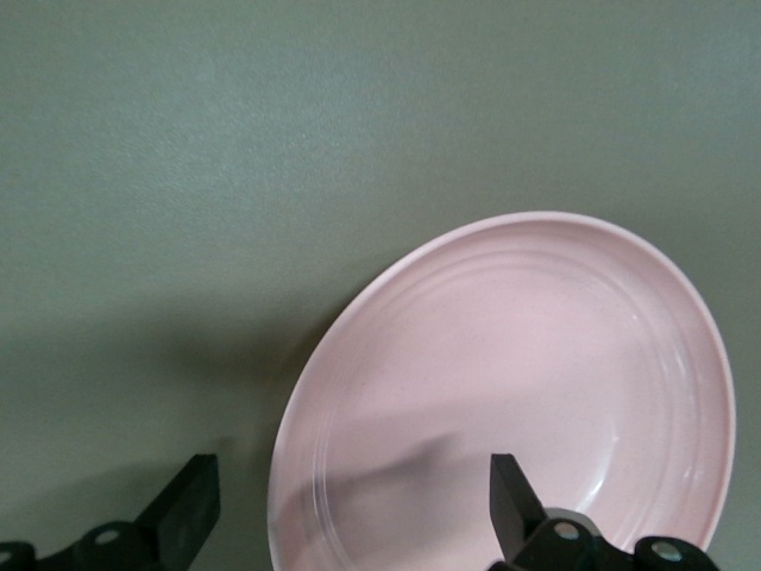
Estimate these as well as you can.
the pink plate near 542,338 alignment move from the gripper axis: right: 7.7 cm / up: 3.9 cm
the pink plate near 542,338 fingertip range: 9.2 cm
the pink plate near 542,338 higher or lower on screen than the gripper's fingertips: higher
